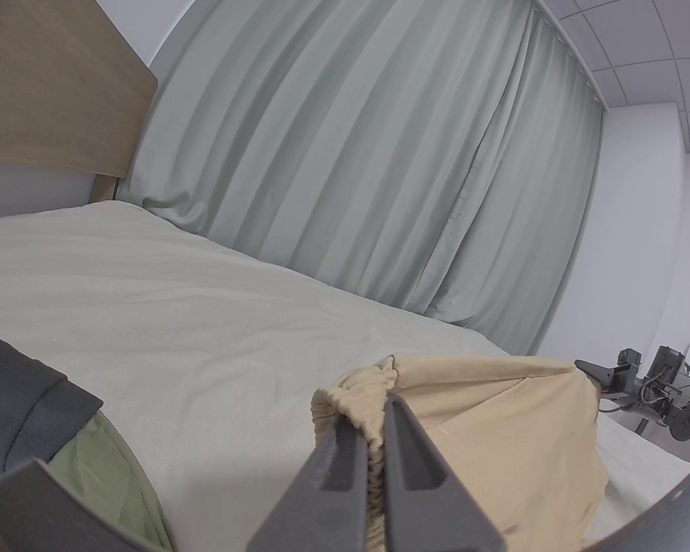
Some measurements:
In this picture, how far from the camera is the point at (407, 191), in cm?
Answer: The depth is 108.1 centimetres.
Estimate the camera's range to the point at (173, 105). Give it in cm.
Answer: It's roughly 68.4 centimetres from the lens.
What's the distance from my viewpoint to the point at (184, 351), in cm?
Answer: It's 28.1 centimetres away.
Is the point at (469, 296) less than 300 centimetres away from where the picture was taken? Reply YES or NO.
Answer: YES.
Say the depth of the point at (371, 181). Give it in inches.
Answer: Roughly 40.3 inches.
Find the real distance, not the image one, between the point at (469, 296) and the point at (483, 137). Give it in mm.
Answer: Around 906 millimetres, point to point.
